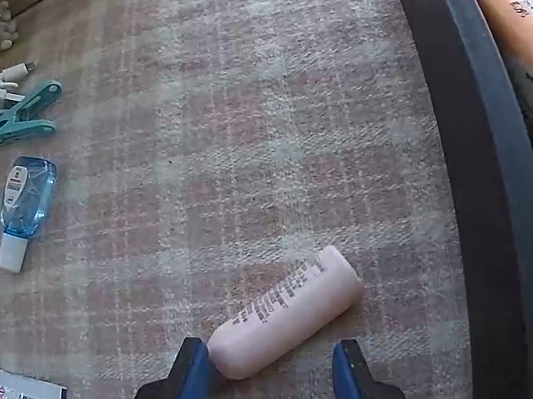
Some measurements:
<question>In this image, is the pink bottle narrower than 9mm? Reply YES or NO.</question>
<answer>NO.</answer>
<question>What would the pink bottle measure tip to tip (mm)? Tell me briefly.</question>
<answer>Probably 54mm.</answer>
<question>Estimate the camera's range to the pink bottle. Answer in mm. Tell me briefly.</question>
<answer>Looks like 123mm.</answer>
